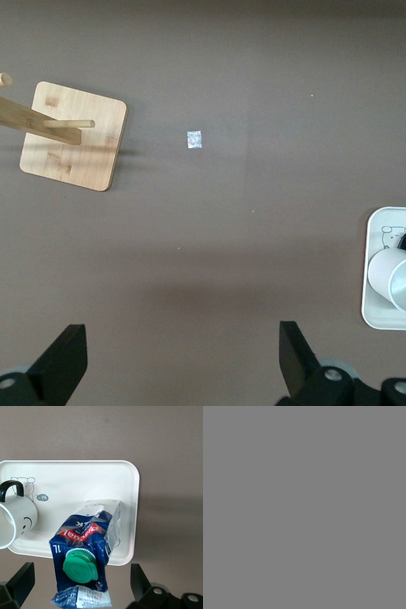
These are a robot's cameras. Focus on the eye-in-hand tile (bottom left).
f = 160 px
For this image, determine the depth of the milk at column 85, row 550.
14.9 cm
Quick sanity check: pixel column 176, row 473 more than 46 cm out from the camera? Write 1 for yes and 0 for no.
0
What's the depth to pixel column 157, row 571?
35.4 cm
Report the point-to-point distance between pixel column 114, row 475 and the milk at column 85, row 550.
20.0 cm
